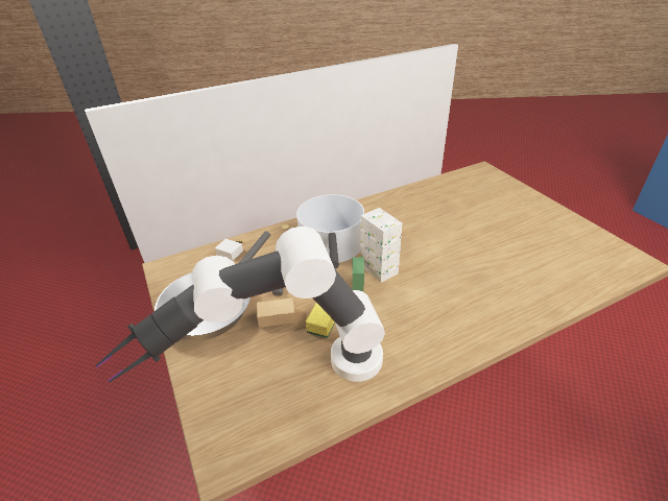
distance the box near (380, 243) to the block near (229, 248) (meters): 0.5
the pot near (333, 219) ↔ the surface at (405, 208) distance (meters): 0.3
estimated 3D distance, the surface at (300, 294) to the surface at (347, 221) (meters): 0.7
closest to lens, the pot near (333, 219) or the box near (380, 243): box
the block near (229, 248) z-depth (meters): 1.3
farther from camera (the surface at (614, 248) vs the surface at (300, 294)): surface at (614, 248)
